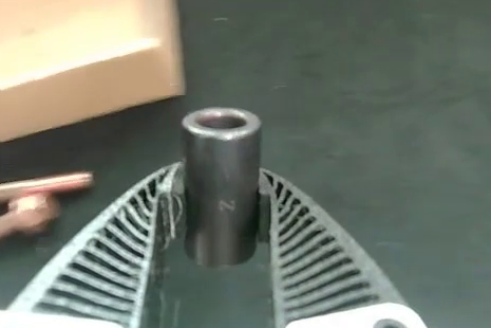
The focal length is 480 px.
physical length of the dark sleeve - 4.0cm
width of the dark sleeve in scene - 1.8cm
the box vs the dark sleeve nearer camera - The dark sleeve
